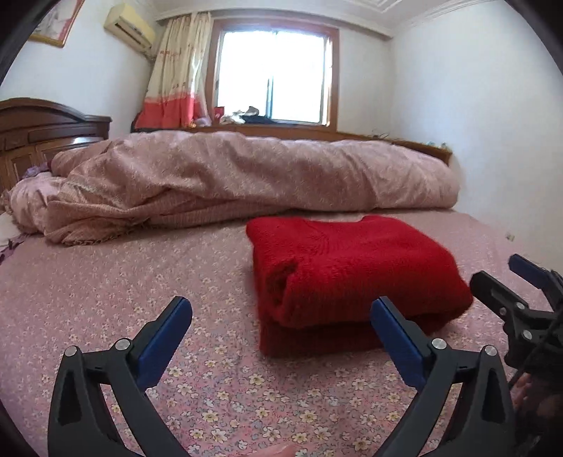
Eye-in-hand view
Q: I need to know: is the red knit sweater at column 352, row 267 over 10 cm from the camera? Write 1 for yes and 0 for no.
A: 1
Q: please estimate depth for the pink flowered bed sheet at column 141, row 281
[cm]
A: Roughly 24.5 cm from the viewpoint.
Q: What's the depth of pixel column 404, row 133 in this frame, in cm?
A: The depth is 203.4 cm.
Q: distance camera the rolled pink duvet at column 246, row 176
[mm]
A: Looks like 395 mm.
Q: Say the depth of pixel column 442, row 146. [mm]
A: Approximately 1470 mm.
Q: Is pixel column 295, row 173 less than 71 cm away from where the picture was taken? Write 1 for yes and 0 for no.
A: 1
